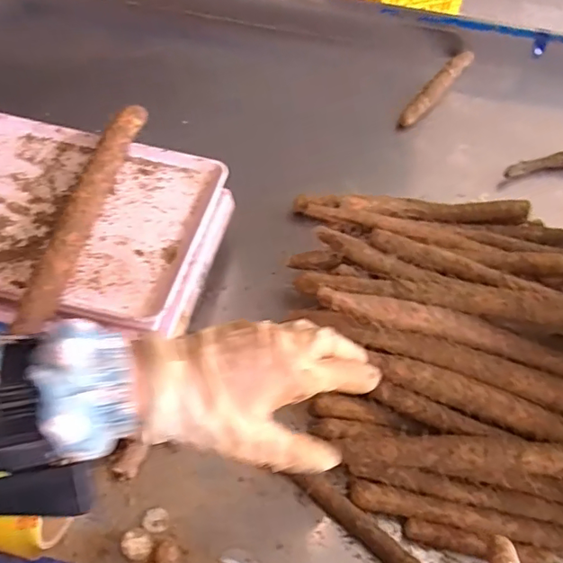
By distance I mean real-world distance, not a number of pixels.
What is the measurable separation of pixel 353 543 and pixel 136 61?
1098 mm

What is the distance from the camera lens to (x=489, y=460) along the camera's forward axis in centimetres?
48.4

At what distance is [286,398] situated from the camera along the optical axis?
319 millimetres

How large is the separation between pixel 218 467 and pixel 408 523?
0.192 meters

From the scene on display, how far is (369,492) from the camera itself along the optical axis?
0.498 meters

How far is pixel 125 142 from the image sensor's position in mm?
595

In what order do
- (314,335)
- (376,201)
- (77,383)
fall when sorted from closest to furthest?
(77,383) < (314,335) < (376,201)

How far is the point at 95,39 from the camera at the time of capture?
118.0cm

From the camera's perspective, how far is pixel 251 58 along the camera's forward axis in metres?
1.164

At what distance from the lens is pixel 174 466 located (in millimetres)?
532

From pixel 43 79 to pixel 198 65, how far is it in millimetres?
368

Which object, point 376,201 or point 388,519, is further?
point 376,201

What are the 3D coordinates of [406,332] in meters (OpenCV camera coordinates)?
(0.129, 0.052, 0.539)

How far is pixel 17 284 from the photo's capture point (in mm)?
501

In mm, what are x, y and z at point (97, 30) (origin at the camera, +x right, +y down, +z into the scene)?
(-406, -554, 1169)

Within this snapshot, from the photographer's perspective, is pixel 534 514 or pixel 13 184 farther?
pixel 13 184

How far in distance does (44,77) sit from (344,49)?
69.2cm

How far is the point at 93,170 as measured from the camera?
0.555 m

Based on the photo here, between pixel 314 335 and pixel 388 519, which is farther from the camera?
pixel 388 519

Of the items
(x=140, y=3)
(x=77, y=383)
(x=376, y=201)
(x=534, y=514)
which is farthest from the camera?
(x=140, y=3)

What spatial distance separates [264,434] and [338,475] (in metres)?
0.246

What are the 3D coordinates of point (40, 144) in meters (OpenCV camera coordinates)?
(-0.286, -0.162, 0.626)

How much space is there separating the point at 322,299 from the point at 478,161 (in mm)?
521
